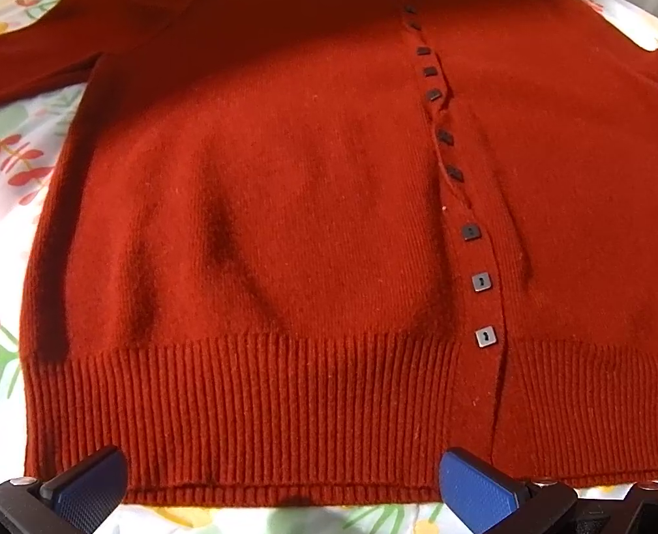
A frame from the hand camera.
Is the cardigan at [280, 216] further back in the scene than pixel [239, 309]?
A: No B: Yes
B
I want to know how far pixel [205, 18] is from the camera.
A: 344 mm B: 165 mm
A
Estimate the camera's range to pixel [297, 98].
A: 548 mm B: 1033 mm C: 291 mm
C
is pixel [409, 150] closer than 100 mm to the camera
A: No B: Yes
A
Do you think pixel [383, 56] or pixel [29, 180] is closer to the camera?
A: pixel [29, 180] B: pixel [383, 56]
A
